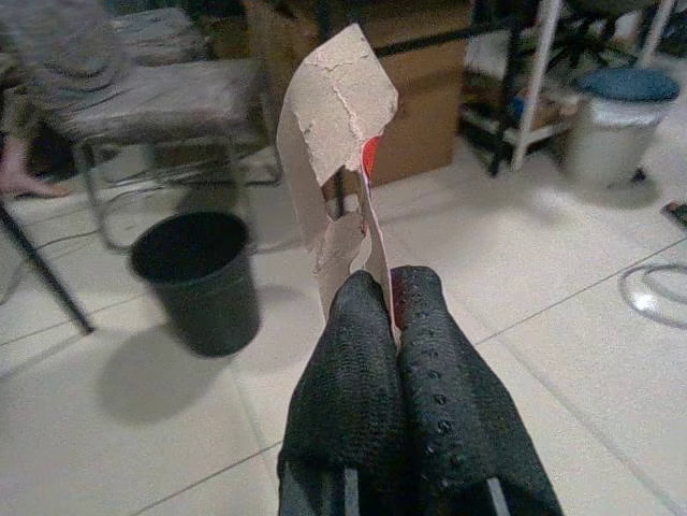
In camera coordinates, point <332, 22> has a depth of 0.917 metres.
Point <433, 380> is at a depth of 0.060 metres.
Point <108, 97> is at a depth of 1.065 metres.
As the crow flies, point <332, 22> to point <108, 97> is 0.583 metres.
